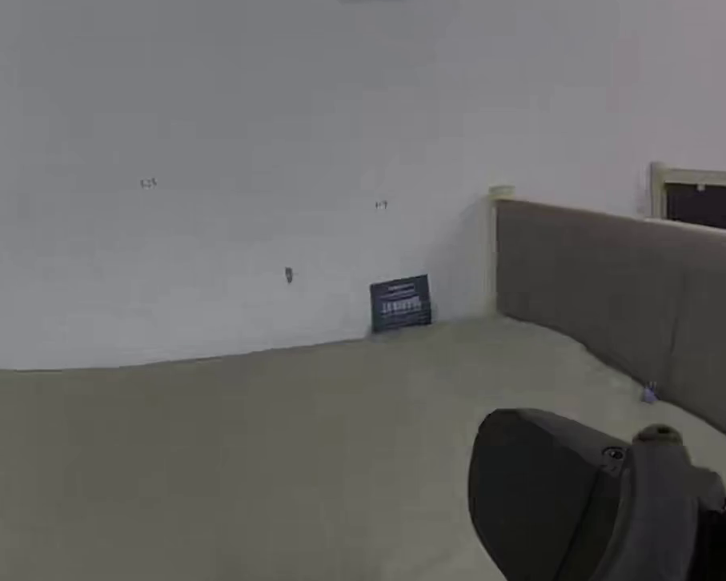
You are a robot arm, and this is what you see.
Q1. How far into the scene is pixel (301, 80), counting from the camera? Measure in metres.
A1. ~1.072 m.

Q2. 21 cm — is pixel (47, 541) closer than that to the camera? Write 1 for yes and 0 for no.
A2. 0

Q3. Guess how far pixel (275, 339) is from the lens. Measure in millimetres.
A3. ~1231 mm.

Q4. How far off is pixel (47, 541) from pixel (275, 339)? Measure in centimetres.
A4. ~81.3 cm.

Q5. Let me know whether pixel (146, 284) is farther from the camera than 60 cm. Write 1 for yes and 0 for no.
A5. 1

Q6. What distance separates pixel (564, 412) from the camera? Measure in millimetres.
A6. ~759 mm.

